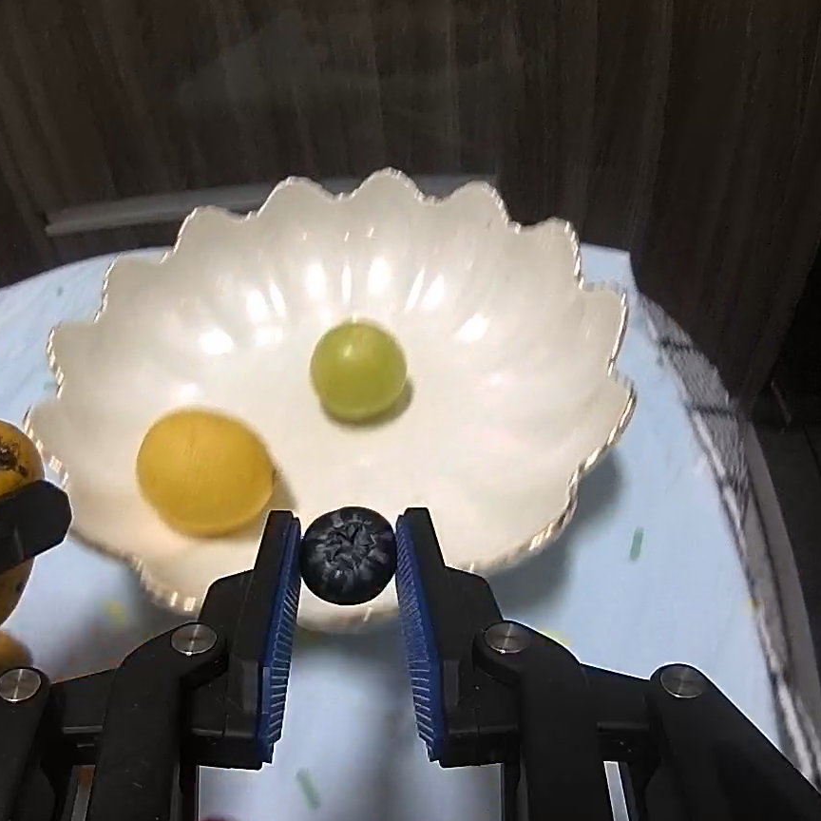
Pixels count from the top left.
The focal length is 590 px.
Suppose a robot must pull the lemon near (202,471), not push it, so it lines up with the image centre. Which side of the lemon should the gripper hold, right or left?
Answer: right
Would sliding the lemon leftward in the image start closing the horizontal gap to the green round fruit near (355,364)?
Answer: no
